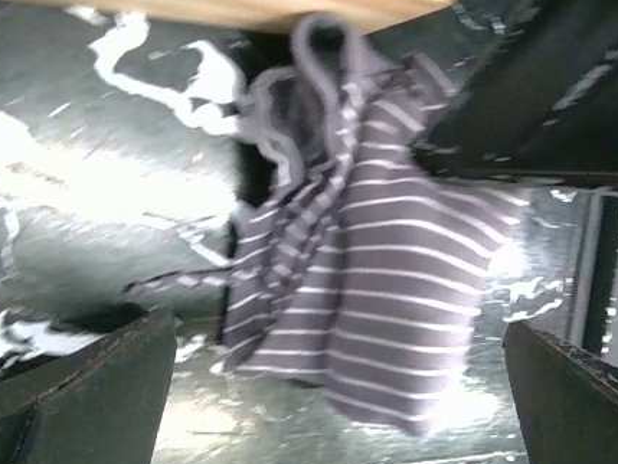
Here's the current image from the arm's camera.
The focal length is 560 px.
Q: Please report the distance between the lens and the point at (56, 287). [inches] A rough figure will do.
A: 6
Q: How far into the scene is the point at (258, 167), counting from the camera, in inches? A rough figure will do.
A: 7
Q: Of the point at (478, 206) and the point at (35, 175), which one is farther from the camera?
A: point at (478, 206)
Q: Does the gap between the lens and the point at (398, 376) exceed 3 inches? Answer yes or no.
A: Yes.
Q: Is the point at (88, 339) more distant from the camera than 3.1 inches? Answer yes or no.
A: Yes.
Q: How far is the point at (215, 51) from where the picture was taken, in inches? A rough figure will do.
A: 6
